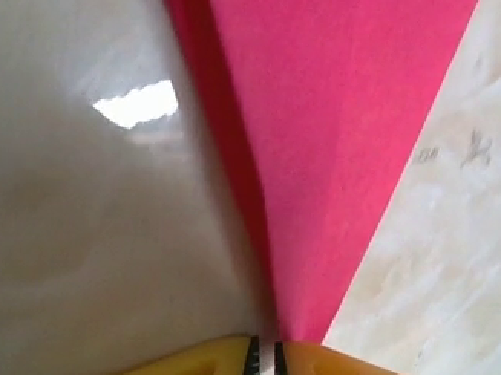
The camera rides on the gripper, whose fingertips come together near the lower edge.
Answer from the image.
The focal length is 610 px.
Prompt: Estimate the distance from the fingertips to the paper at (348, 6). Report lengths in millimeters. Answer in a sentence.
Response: The distance separating the paper at (348, 6) from the fingertips is 56 millimeters.

